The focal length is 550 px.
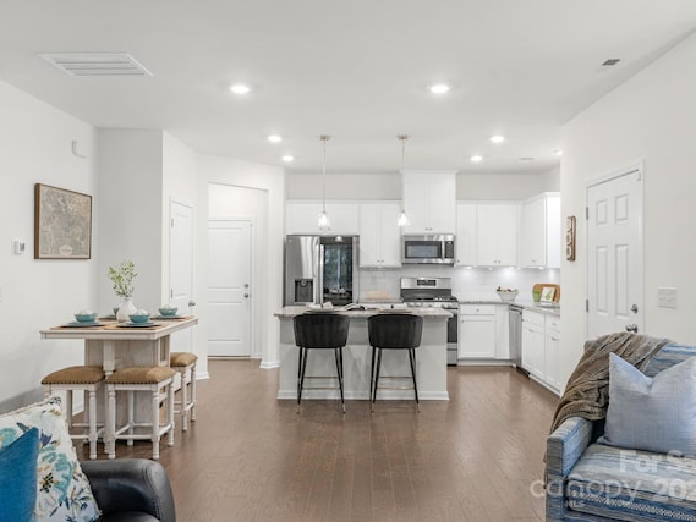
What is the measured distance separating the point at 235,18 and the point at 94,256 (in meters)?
3.31

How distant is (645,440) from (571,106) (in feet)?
10.2

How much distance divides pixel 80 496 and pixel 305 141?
4.76m

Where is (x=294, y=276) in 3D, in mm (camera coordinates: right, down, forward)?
(-717, 212, 7412)

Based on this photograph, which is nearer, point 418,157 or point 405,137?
point 405,137

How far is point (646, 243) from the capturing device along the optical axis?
12.4 feet

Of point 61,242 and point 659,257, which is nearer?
point 659,257

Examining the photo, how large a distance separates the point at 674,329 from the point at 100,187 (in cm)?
510

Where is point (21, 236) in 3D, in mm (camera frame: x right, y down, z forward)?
(-2573, -193, 4403)

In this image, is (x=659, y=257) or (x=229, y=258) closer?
(x=659, y=257)

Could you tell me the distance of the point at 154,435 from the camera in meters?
3.86

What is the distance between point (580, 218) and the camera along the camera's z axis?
4885 mm

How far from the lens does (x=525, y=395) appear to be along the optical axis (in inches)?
226

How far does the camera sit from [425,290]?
7.83 m

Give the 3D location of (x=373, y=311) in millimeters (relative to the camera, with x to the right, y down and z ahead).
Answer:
(258, 502, 5556)

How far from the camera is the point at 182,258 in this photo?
20.3ft

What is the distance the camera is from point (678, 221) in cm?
339

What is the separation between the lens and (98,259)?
18.2ft

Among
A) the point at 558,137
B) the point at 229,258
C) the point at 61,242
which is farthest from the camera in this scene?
the point at 229,258

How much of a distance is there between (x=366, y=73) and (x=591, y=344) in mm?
2347

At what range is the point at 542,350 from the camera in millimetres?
6103

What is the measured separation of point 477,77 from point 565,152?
171cm

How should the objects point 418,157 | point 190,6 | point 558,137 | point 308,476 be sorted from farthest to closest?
point 418,157 > point 558,137 > point 308,476 > point 190,6
